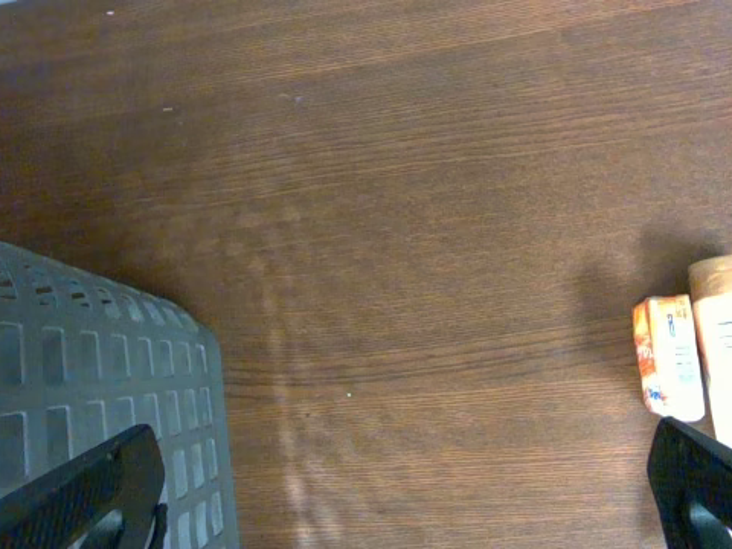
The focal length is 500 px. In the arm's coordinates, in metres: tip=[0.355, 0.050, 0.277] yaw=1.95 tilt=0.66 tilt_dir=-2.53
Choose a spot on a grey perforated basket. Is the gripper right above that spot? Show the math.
Grey perforated basket: pixel (66, 359)
Going straight down, the gripper lands at: (473, 389)
Gap right in the image ≈ -0.174 m
Gap up in the image ≈ 0.018 m
Image right, in the arm's axes = (cos(yaw), sin(yaw)) = (cos(1.95), sin(1.95)) = (-0.370, 0.929)
Image up, in the arm's axes = (-sin(yaw), cos(yaw)) = (-0.929, -0.370)
Move = gap right · image right + gap up · image up = -0.174 · (-0.370, 0.929) + 0.018 · (-0.929, -0.370) = (0.048, -0.168) m
New position = tip + move = (0.355, 0.050) + (0.048, -0.168) = (0.403, -0.118) m
Distance to move = √(0.048² + (-0.168)²) = 0.175 m
Lined up (within 0.02 m)? 0.175 ≥ 0.02, so no
